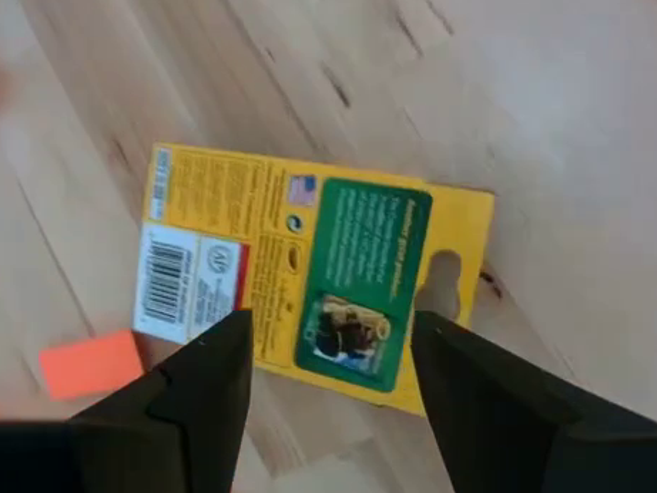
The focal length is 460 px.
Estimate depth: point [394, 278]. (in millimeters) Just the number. 142
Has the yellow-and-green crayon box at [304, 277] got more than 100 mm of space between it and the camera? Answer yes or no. yes
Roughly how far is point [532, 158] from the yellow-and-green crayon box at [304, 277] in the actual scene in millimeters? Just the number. 76
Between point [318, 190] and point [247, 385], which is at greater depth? point [318, 190]
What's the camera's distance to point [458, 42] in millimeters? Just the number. 142
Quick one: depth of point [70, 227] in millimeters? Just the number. 186
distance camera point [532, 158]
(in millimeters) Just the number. 138
